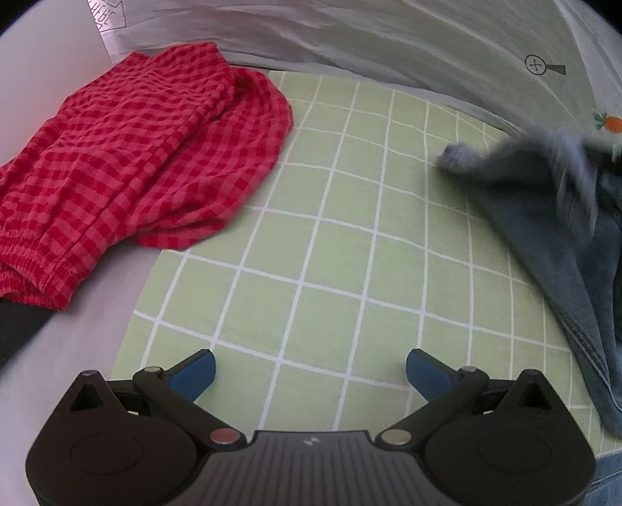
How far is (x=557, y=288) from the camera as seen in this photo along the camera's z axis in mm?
168

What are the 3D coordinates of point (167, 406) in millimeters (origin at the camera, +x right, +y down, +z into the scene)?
(-40, 34, 69)

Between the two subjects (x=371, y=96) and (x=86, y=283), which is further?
(x=371, y=96)

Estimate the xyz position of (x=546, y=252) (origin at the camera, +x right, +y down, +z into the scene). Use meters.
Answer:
(0.185, -0.024, 0.178)

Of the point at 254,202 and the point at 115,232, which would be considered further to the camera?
the point at 254,202

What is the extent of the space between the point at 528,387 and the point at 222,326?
147 millimetres

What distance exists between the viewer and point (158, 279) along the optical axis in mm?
164

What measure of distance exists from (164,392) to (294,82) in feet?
0.947

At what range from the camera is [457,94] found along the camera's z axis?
253 mm

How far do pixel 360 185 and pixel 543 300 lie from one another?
0.170 m

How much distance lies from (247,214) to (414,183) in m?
0.127

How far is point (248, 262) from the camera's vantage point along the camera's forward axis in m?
0.172

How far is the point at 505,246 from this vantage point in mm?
193

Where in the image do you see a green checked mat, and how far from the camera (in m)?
[319,249], 0.178 m

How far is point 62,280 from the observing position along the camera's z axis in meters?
0.132

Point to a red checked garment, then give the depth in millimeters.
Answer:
(128, 156), 163 millimeters

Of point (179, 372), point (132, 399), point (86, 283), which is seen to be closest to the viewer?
point (132, 399)

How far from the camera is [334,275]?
17.2cm

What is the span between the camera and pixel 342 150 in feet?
0.705
